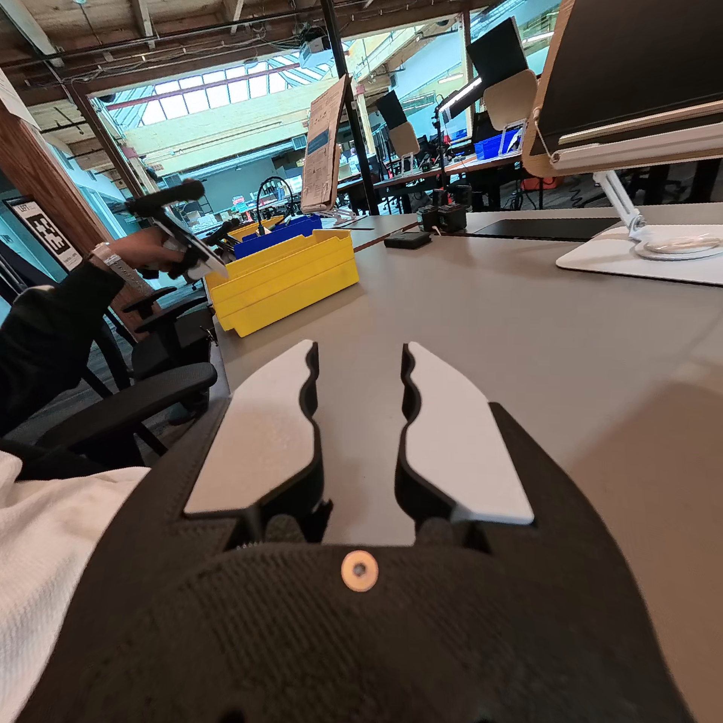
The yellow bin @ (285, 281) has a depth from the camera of 0.558 m.
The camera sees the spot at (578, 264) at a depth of 0.422 m.
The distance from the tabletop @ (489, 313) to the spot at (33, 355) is 0.620 m.
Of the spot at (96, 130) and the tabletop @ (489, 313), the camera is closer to the tabletop @ (489, 313).
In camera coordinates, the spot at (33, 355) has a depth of 0.418 m.
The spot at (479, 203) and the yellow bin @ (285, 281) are 2.476 m apart.
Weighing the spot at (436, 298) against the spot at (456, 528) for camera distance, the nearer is the spot at (456, 528).
